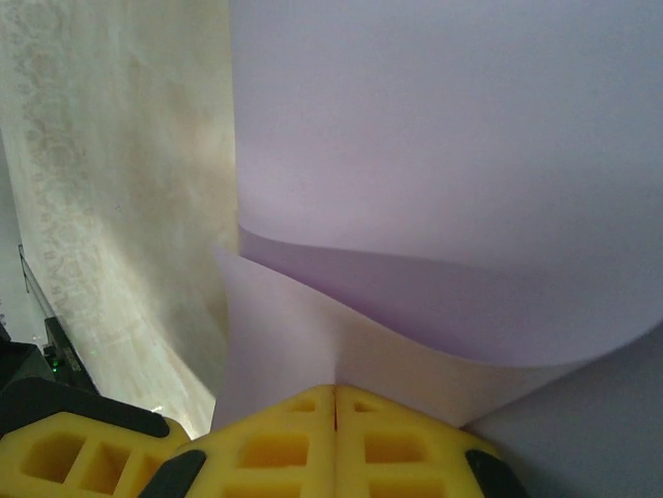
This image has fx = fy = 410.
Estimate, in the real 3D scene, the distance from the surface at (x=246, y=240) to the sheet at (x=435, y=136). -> about 66 mm
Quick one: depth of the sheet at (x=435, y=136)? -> about 66 mm
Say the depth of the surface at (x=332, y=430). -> about 71 mm
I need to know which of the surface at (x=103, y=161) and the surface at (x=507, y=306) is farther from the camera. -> the surface at (x=103, y=161)
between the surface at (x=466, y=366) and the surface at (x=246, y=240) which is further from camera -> the surface at (x=246, y=240)
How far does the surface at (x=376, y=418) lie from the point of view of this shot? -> about 74 mm
